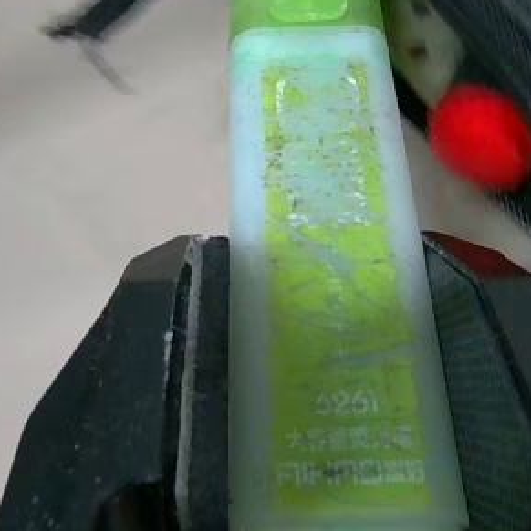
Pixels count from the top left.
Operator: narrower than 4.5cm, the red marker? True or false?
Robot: true
